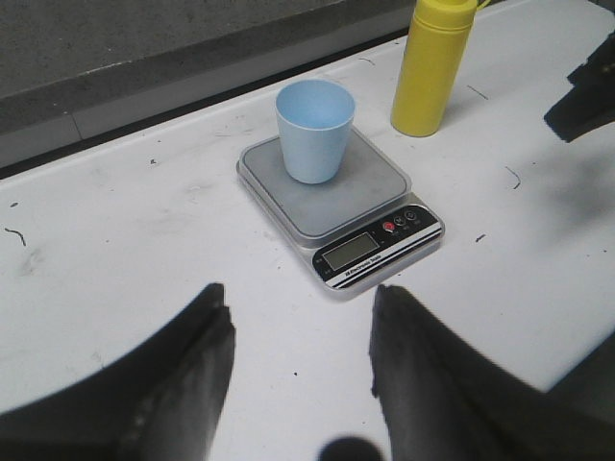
**Identify whichever of point (318, 286) and point (294, 63) lies farther from the camera.
1) point (318, 286) 2) point (294, 63)**
2)

**Find the distance between point (60, 378) and the camera.
1) 72.5 cm 2) 38.1 cm 3) 138.1 cm**
2)

**is point (237, 38) closer than 90 cm to the camera
1) No 2) Yes**
2)

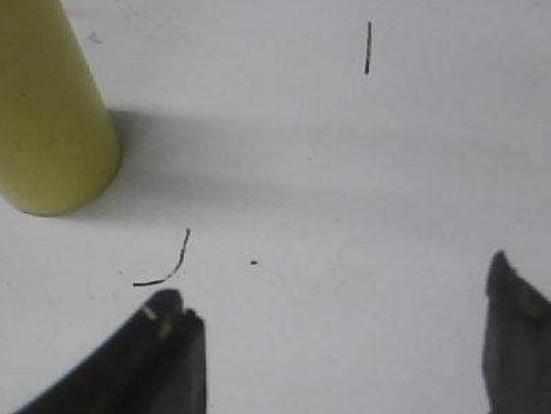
**Find the distance between point (117, 294) and the camera.
1) 111.5 cm 2) 33.0 cm 3) 60.7 cm 4) 204.9 cm**
2)

**is point (106, 91) closer than 50 cm to the camera
1) No 2) Yes**
2)

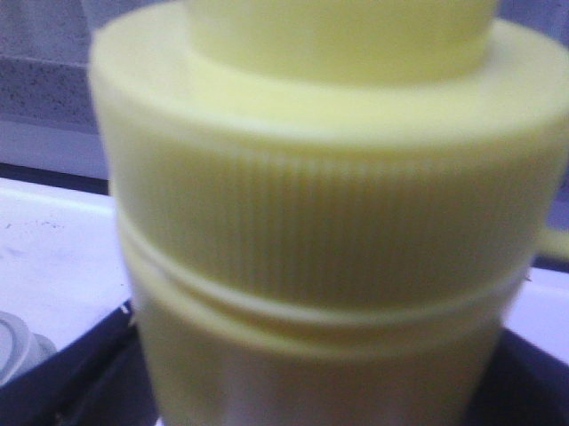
**Find the distance between point (232, 414) and the camera.
1) 8.4 cm 2) 5.4 cm 3) 13.0 cm 4) 20.2 cm**
1)

**is point (349, 159) closer than 8 cm to the camera
1) No 2) Yes**
1)

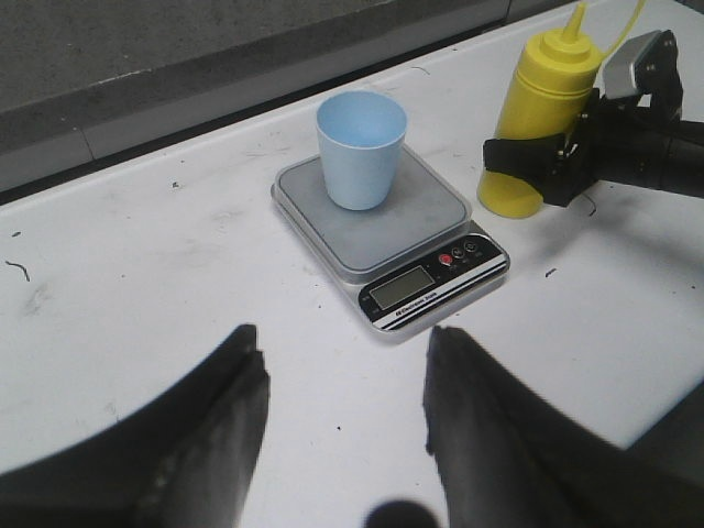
**Find the distance between point (117, 95) and the camera.
1) 51.2 cm 2) 84.4 cm**
1)

**is point (470, 34) closer than 35 cm to the camera
1) No 2) Yes**
1)

